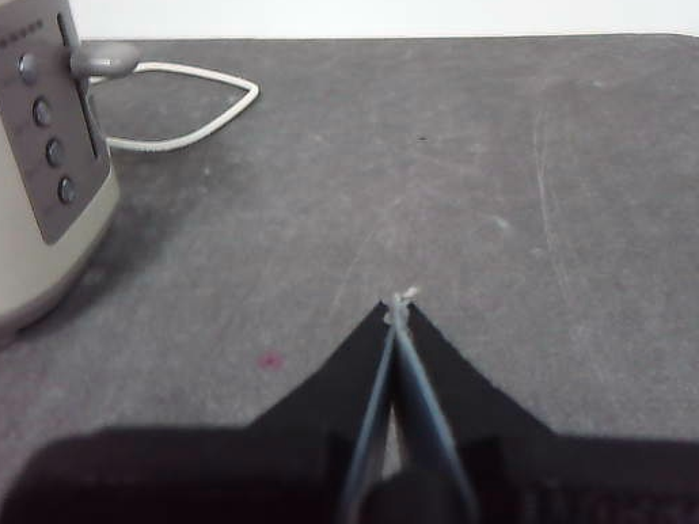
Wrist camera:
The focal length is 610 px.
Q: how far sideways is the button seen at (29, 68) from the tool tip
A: left 16.7 centimeters
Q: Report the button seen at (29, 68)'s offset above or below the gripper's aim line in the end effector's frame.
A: up 2.6 centimeters
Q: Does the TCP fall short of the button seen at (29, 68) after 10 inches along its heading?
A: nope
